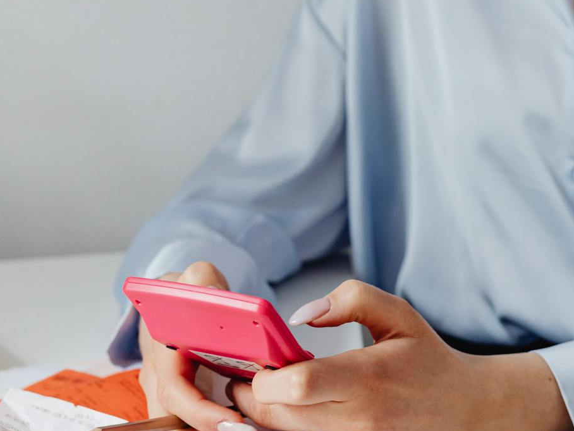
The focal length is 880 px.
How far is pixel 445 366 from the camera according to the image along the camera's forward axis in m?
0.64

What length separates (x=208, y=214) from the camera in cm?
92

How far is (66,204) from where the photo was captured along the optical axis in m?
1.27

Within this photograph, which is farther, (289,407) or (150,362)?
(150,362)

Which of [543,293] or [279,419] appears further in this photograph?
[543,293]

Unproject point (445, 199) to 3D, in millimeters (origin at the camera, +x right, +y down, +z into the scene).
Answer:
(166, -17, 919)

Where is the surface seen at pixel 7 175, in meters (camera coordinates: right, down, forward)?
(-0.38, -0.05, 1.25)

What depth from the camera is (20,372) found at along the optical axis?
857 millimetres

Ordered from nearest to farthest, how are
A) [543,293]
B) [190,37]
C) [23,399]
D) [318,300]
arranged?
[318,300] → [23,399] → [543,293] → [190,37]

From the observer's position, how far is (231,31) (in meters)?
1.20

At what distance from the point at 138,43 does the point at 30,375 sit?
1.69 ft

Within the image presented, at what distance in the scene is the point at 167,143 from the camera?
1.25 meters

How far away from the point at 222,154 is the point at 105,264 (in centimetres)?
27

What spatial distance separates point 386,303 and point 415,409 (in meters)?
0.08

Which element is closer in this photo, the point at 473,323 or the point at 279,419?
the point at 279,419

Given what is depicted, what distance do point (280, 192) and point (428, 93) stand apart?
19 centimetres

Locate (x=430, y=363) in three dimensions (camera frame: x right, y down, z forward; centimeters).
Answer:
(10, 11, 63)

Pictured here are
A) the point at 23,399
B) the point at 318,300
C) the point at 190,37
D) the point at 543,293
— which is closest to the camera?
the point at 318,300

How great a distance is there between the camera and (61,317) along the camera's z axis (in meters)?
1.01

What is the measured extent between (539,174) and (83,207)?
68cm

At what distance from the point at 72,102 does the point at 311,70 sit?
0.40 m

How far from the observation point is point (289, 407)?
0.60 metres

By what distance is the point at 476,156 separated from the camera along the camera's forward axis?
0.87m
